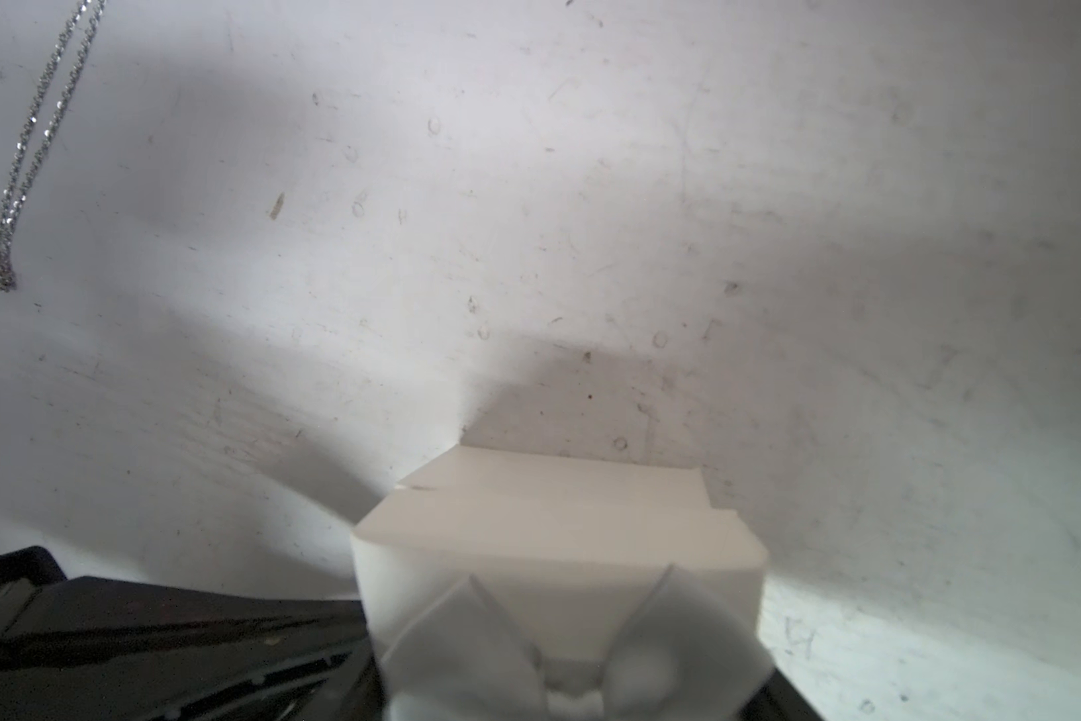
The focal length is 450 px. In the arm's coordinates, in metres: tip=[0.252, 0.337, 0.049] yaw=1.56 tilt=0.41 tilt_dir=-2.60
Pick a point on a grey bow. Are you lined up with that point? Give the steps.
Grey bow: at (682, 669)
Where the gripper would land: (561, 646)
Offset right in the image ≈ 0.024 m
Offset up in the image ≈ 0.013 m (as if seen from straight overhead; perspective puts the point's pixel below the landing spot)
Image right, in the arm's axes = (cos(yaw), sin(yaw)) = (cos(1.56), sin(1.56)) = (0.011, 1.000)
Image up, in the arm's axes = (-sin(yaw), cos(yaw)) = (-1.000, 0.011)
Move = offset right × image right + offset up × image up = 0.024 × (0.011, 1.000) + 0.013 × (-1.000, 0.011) = (-0.013, 0.024) m
Target = tip + move = (0.252, 0.337) + (-0.013, 0.024) = (0.239, 0.361) m
Distance to move = √((-0.013)² + 0.024²) = 0.027 m
Lined up (within 0.02 m)? 0.027 ≥ 0.02, so no
